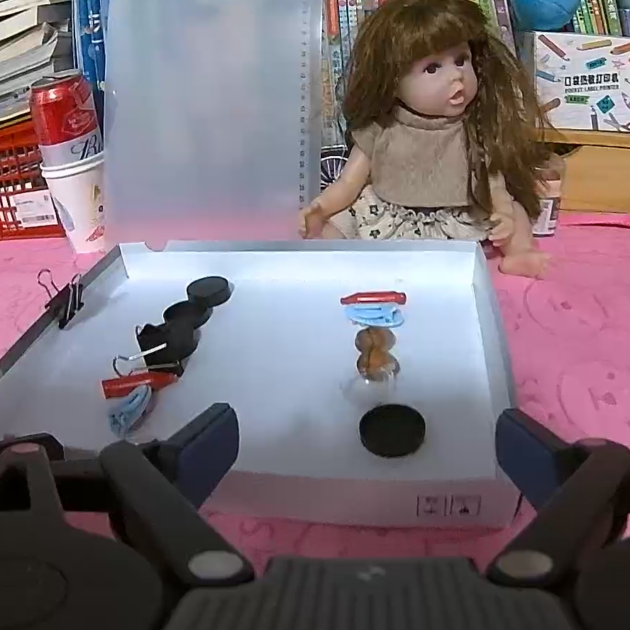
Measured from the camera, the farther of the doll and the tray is the doll.
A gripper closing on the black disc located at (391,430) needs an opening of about 0.033 m.
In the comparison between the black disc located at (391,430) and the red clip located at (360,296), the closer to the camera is the black disc.
